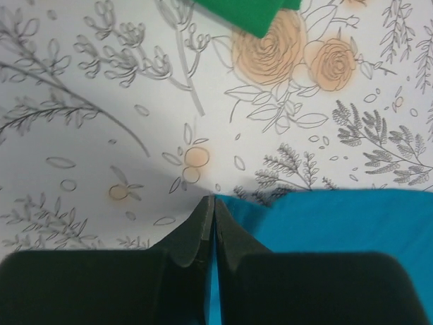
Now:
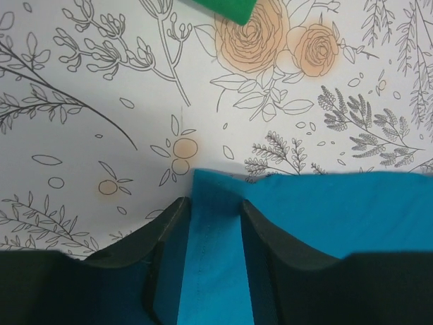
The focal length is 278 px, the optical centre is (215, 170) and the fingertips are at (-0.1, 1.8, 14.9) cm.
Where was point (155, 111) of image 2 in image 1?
[169, 120]
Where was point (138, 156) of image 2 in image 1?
[150, 163]
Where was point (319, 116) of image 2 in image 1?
[332, 130]
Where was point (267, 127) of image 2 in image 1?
[280, 139]
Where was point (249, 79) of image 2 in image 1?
[264, 91]
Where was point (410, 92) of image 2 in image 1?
[428, 110]
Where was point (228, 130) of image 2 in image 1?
[241, 141]
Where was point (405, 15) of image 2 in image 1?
[426, 32]
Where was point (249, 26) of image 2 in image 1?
[266, 39]
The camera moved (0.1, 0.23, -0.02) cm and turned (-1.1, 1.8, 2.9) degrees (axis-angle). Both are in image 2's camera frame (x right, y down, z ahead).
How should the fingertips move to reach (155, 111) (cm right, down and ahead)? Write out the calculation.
Match in image 1: (169, 120)
Lens distortion: small
Without the rotation = (169, 120) rotated by (1.1, -1.8, -2.9) degrees = (157, 117)
Disparity in y = 117 − 111 = 6 px, too small to triangulate
Estimated depth ≈ 13.0 cm
Right of the camera = (x − centre x) × depth ÷ focal length = (155 − 215) × 13.0 ÷ 278 = -2.8 cm
Down from the camera = (y − centre y) × depth ÷ focal length = (111 − 170) × 13.0 ÷ 278 = -2.8 cm
Offset = (right, down, depth) − fingertips = (-2.8, -2.8, 13.0) − (-0.1, 1.8, 14.9) = (-2.7, -4.6, -1.9) cm
Between the fingers? no
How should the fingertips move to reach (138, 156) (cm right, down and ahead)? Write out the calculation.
Match in image 1: (150, 163)
Lens distortion: small
Without the rotation = (150, 163) rotated by (1.1, -1.8, -2.9) degrees = (140, 161)
Disparity in y = 161 − 156 = 5 px, too small to triangulate
Estimated depth ≈ 13.4 cm
Right of the camera = (x − centre x) × depth ÷ focal length = (138 − 215) × 13.4 ÷ 278 = -3.7 cm
Down from the camera = (y − centre y) × depth ÷ focal length = (156 − 170) × 13.4 ÷ 278 = -0.7 cm
Offset = (right, down, depth) − fingertips = (-3.7, -0.7, 13.4) − (-0.1, 1.8, 14.9) = (-3.6, -2.5, -1.5) cm
Between the fingers? no
